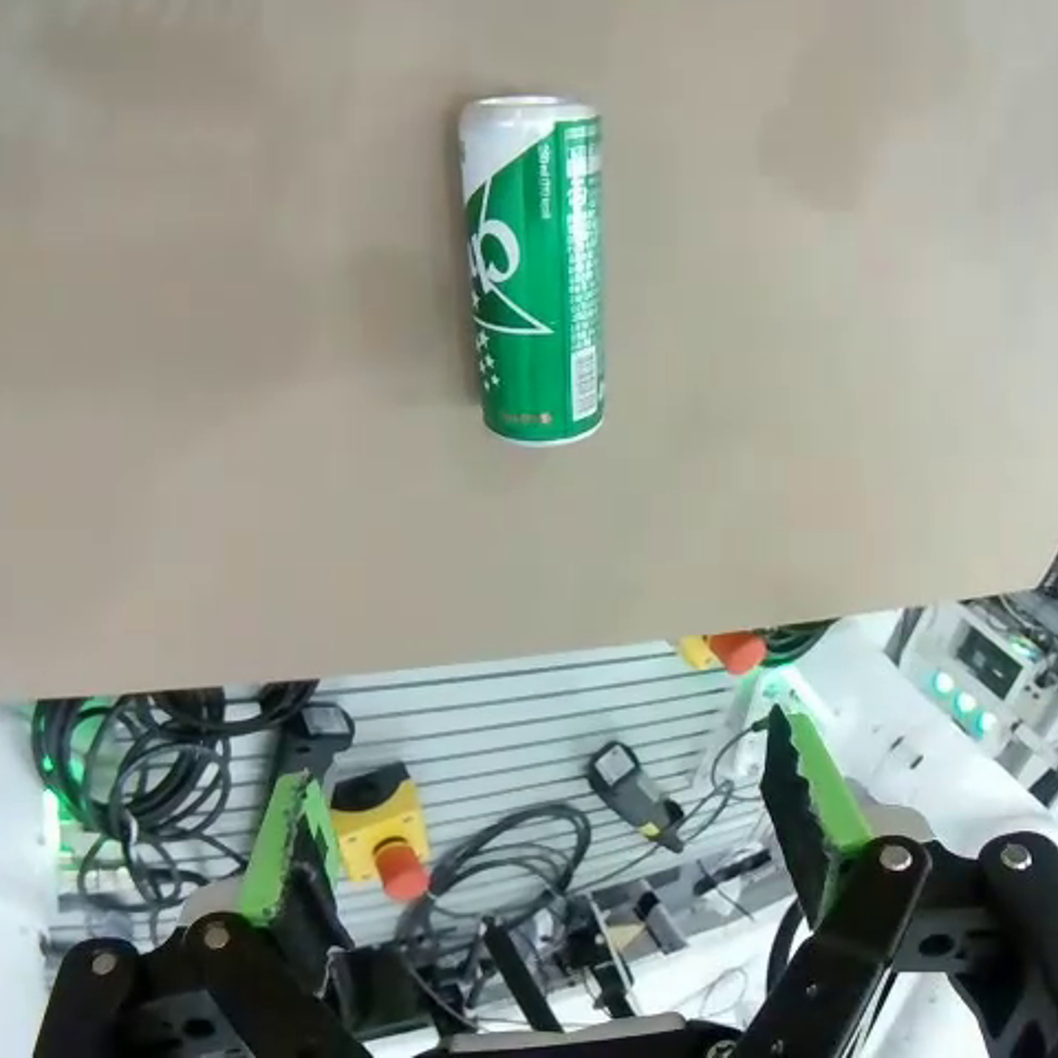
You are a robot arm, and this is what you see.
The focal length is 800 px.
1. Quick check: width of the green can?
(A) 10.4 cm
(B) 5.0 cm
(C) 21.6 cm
(B) 5.0 cm
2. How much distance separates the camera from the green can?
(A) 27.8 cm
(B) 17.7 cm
(A) 27.8 cm
